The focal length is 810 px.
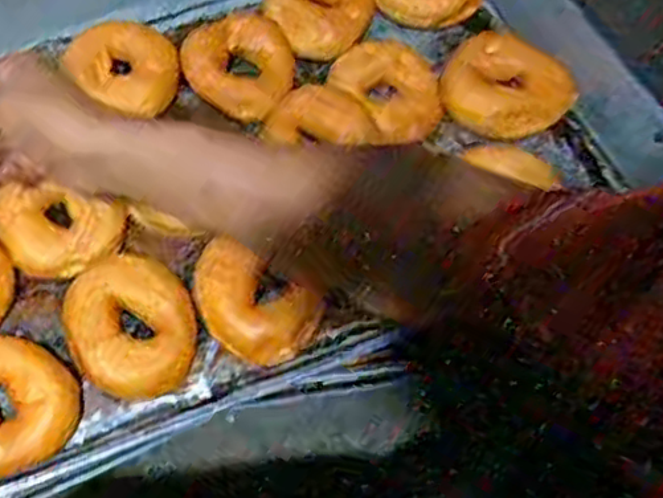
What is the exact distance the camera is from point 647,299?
0.535 m

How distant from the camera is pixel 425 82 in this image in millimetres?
737

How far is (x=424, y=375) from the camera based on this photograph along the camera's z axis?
595 millimetres

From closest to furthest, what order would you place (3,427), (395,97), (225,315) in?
(3,427), (225,315), (395,97)

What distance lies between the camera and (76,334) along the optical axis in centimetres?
54.8

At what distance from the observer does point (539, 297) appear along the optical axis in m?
0.563

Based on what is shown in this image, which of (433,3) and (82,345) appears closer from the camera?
(82,345)

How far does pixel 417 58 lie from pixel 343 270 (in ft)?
0.800

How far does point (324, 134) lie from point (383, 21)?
6.16 inches

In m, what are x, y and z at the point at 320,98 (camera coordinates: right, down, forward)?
(-0.011, -0.123, 0.674)

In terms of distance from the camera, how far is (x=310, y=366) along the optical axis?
595mm

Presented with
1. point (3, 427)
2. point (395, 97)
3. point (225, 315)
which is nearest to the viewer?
point (3, 427)

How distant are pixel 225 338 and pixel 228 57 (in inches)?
9.63

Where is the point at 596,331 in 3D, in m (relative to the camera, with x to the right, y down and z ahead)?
(0.162, 0.052, 0.556)

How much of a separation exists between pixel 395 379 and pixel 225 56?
11.72 inches

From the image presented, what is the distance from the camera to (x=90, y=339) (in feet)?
1.801

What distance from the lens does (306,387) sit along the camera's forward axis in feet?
1.949

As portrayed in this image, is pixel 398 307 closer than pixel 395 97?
Yes

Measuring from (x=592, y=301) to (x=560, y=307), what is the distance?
2.0 cm

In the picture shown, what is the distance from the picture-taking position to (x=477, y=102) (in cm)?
74.8

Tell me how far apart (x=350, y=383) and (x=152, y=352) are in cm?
14.3

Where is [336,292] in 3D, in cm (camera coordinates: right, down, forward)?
(0.1, 3.1, 59.9)

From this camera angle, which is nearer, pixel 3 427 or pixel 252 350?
pixel 3 427
